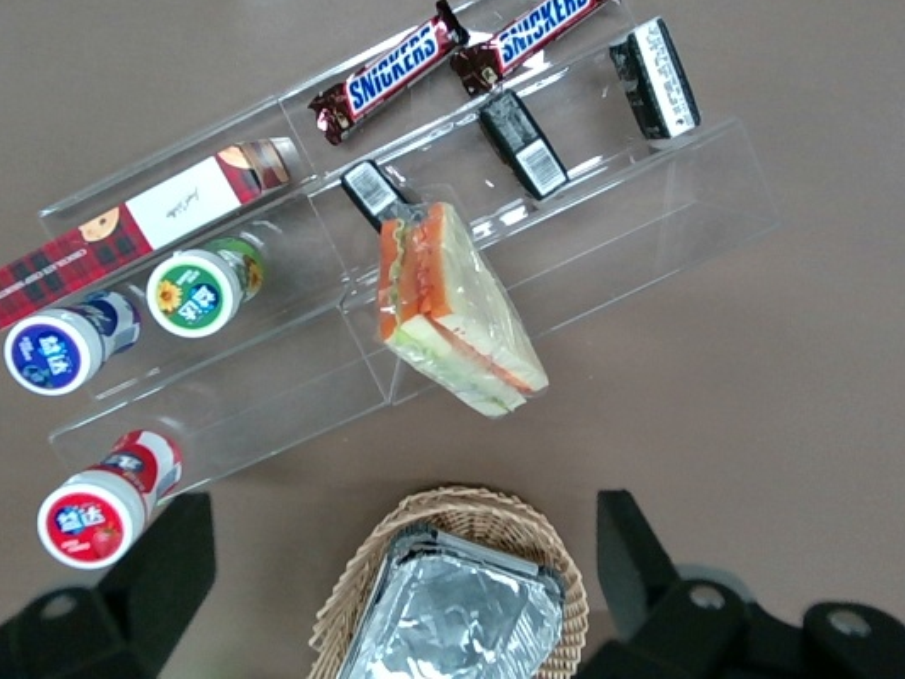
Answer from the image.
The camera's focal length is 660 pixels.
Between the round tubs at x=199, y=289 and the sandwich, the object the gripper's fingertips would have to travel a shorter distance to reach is the sandwich.
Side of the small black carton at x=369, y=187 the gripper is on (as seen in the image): right
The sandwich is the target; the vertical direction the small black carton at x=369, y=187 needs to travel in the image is down.
